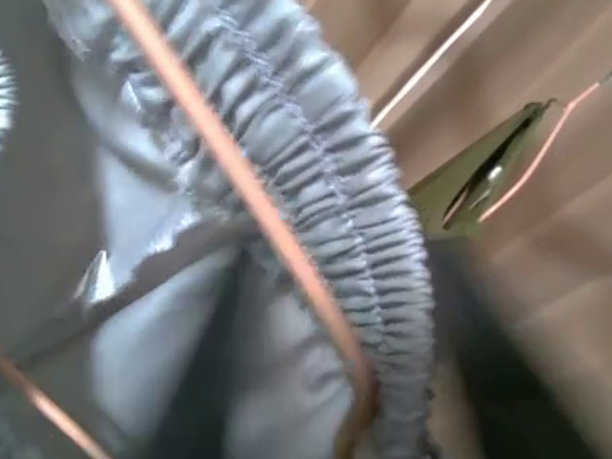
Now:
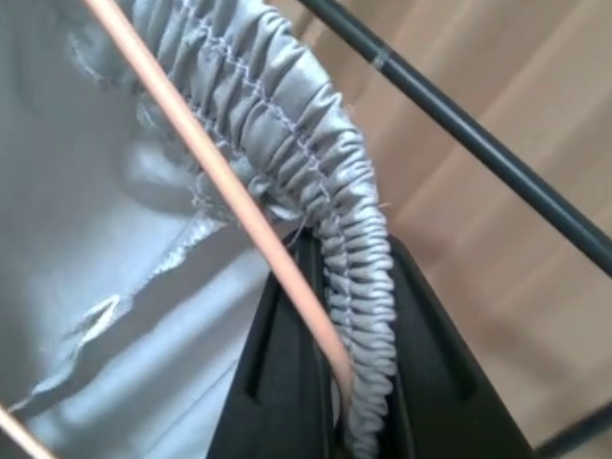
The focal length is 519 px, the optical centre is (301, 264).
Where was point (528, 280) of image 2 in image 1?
out of view
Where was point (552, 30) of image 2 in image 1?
out of view
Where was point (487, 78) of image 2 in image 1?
out of view
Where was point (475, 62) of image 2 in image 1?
out of view
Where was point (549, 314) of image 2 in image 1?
out of view
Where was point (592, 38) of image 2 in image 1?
out of view
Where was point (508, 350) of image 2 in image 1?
out of view
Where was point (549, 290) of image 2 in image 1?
out of view
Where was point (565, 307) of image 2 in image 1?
out of view
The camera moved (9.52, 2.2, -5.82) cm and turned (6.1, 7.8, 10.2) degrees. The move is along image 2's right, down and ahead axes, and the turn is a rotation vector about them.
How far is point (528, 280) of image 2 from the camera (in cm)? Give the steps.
In image 1: out of view, so can't triangulate
Depth ≈ 68.8 cm
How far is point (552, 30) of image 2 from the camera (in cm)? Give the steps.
In image 1: out of view, so can't triangulate
Depth ≈ 56.0 cm
